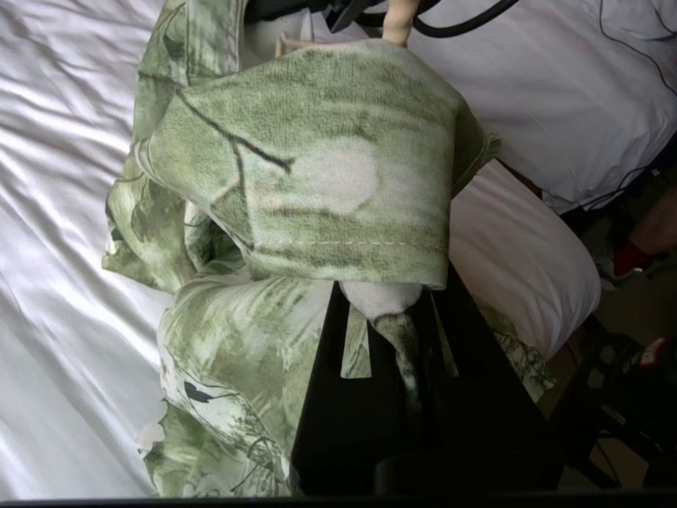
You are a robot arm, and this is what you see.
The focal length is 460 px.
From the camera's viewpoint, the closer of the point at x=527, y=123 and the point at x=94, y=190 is the point at x=94, y=190.
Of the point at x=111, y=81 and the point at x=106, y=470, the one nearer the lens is the point at x=106, y=470.
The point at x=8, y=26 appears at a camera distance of 50.5 cm.
